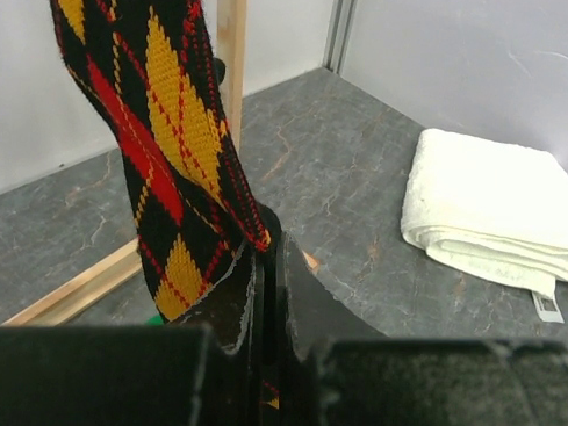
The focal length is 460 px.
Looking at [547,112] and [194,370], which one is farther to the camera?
[547,112]

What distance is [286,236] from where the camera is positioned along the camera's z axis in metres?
0.141

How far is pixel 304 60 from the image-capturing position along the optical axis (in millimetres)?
805

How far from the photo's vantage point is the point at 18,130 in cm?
52.3

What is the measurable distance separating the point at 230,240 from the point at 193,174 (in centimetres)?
2.2

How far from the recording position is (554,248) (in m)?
0.508

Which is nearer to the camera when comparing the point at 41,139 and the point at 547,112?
the point at 41,139

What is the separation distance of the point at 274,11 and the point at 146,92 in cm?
64.0

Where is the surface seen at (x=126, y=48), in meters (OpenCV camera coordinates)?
(-0.041, -0.042, 0.114)

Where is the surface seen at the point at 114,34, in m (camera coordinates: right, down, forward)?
(-0.044, -0.047, 0.115)

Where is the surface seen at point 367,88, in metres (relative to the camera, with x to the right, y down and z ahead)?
(0.154, -0.230, 0.831)

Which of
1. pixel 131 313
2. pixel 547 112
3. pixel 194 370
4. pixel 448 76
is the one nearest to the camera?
pixel 194 370

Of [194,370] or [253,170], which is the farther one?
[253,170]

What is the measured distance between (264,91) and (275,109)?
0.184 feet

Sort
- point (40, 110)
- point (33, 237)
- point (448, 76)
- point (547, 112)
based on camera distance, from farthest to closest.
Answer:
1. point (448, 76)
2. point (547, 112)
3. point (40, 110)
4. point (33, 237)

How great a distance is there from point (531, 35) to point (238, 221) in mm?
628

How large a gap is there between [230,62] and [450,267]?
1.097 ft

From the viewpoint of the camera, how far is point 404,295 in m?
0.494

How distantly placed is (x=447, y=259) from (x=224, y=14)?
35.7 cm

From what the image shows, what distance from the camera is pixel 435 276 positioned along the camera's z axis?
515 millimetres

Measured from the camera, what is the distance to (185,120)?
111 millimetres

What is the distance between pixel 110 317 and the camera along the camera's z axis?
43.7cm

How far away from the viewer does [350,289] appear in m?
0.491
